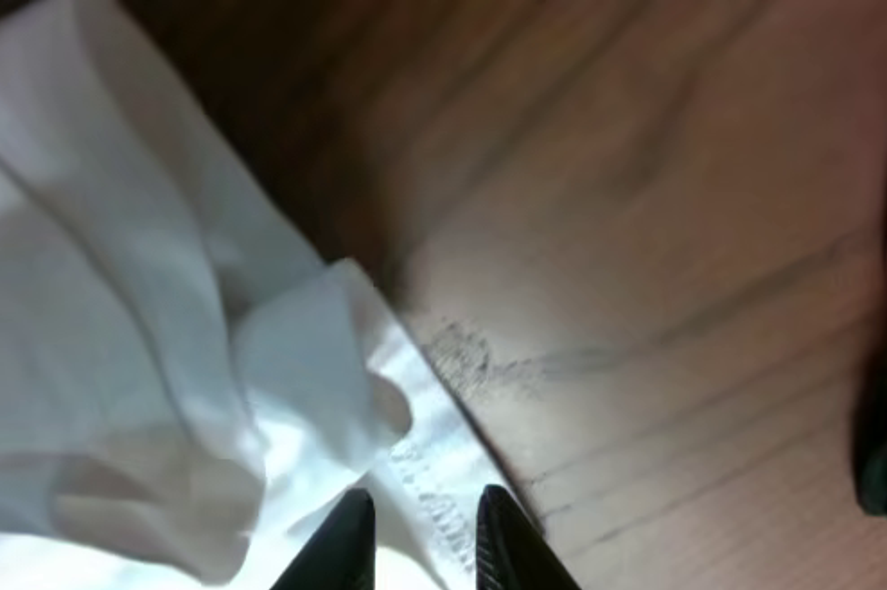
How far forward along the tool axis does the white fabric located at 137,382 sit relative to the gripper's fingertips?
About 0.017 meters, forward only.
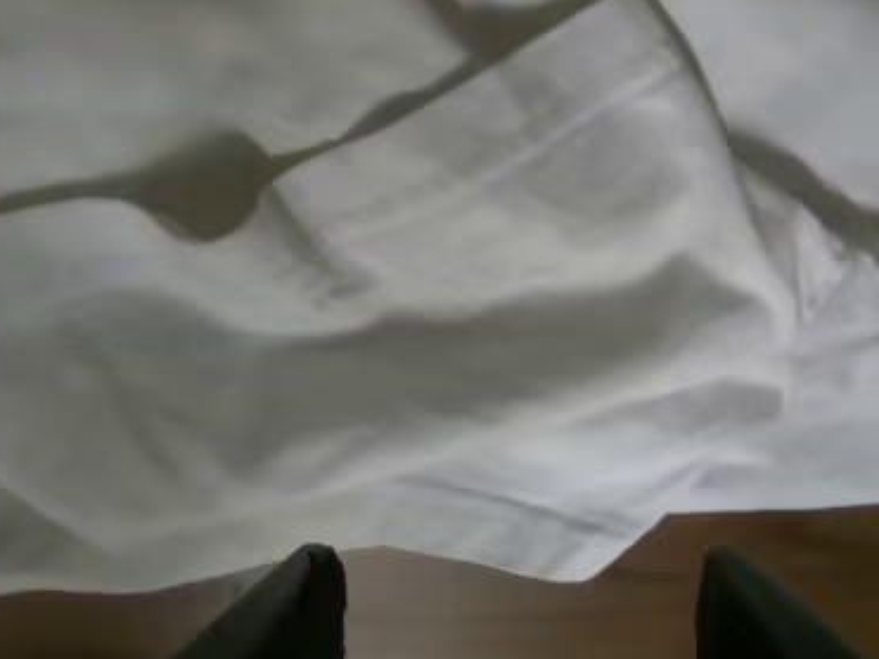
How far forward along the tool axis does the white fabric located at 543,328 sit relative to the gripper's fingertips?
About 0.109 meters, forward only.
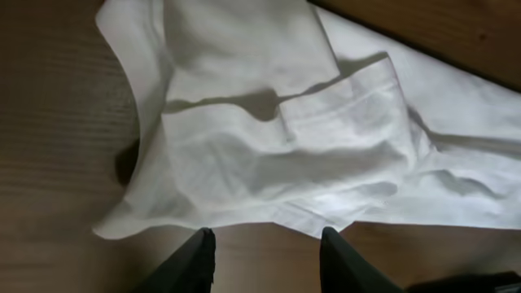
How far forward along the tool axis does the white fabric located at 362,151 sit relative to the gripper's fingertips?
About 0.103 meters, forward only.
